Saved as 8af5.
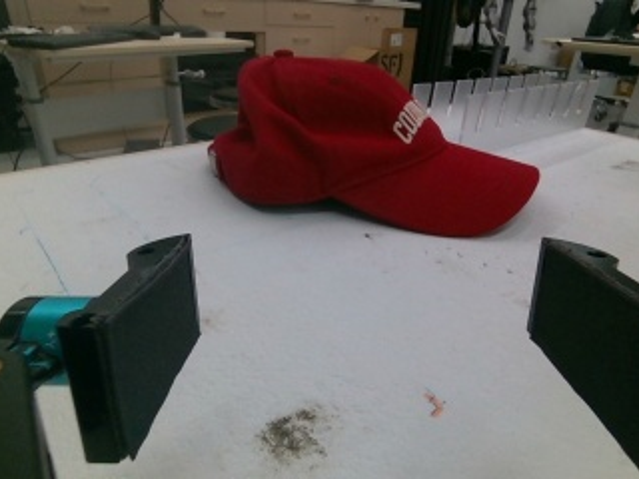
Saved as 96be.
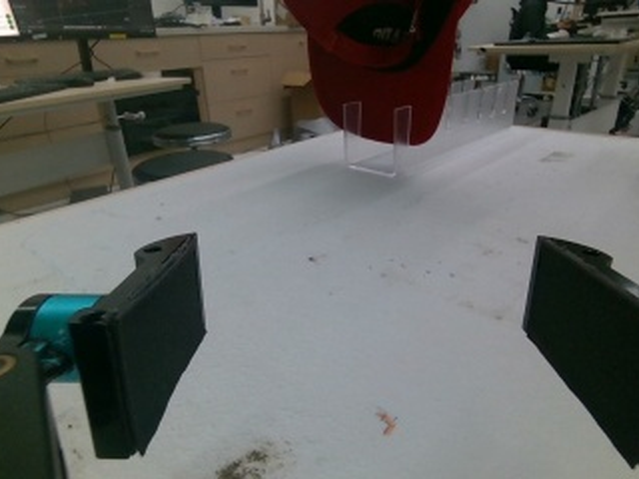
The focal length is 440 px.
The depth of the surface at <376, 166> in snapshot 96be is 47.5 cm.
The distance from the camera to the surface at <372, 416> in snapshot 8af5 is 16.1 cm.
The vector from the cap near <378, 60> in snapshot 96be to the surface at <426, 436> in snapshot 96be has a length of 34.6 cm.
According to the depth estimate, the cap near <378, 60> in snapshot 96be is 40.8 cm from the camera.
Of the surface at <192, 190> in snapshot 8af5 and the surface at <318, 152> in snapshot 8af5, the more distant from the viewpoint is the surface at <192, 190> in snapshot 8af5.
